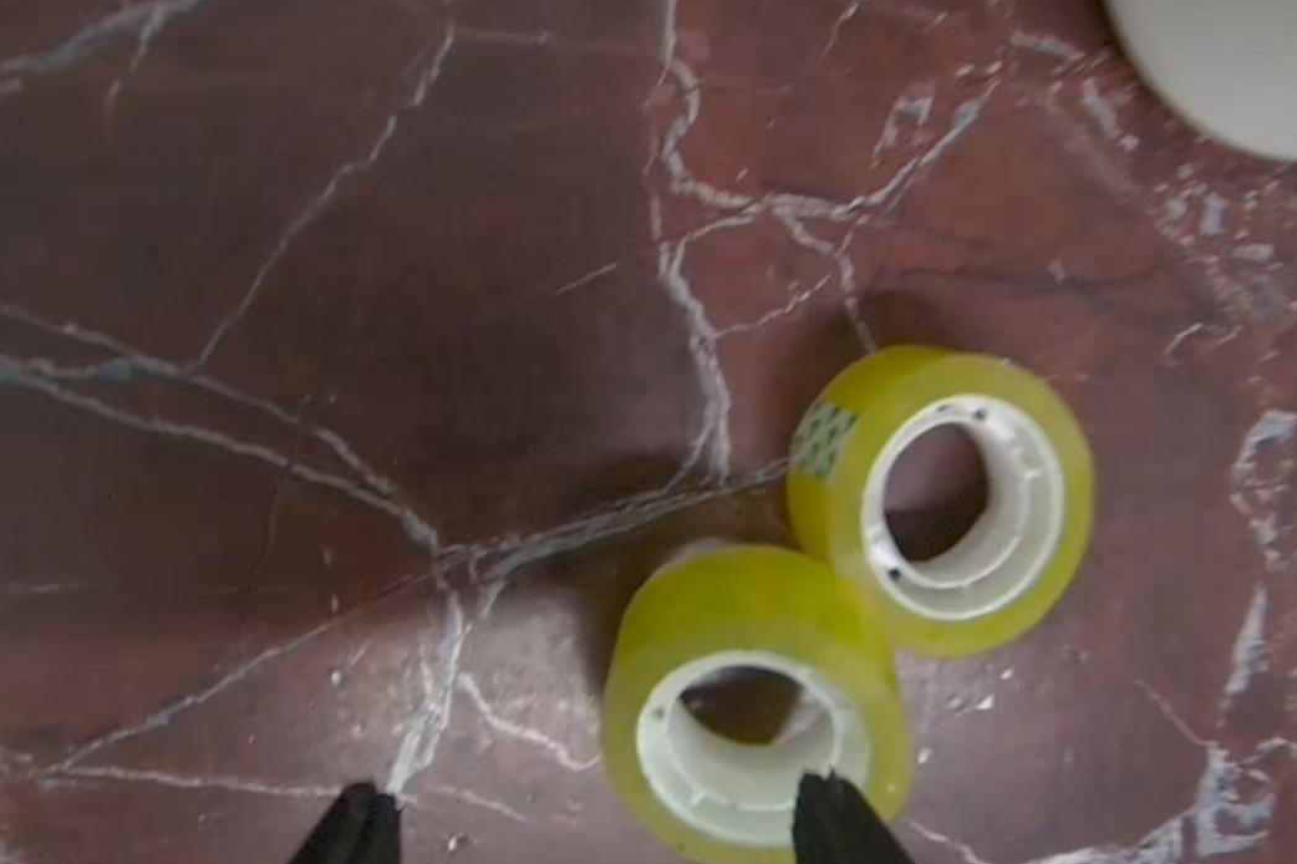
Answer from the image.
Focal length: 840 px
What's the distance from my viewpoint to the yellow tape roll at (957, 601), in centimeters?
14.3 cm
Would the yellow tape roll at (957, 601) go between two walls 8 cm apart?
yes
